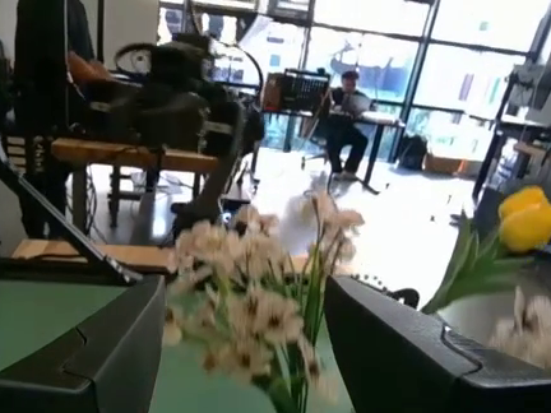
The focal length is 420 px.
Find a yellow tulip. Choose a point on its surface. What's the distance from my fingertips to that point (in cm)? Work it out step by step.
Where the fingertips would meet: at (256, 296), depth ≈ 10.9 cm
Yellow tulip: at (528, 228), depth ≈ 38.6 cm
Ahead = object depth - fingertip depth = 38.6 - 10.9 = 27.7 cm
Right of the fingertips ≈ 28.3 cm
Down from the fingertips ≈ -1.5 cm
Total distance = √(ahead² + right² + down²) = √(27.7² + 28.3² + (-1.5)²) = 39.6 cm
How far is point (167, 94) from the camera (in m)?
0.458
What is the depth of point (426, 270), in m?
2.966
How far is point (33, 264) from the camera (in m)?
0.761
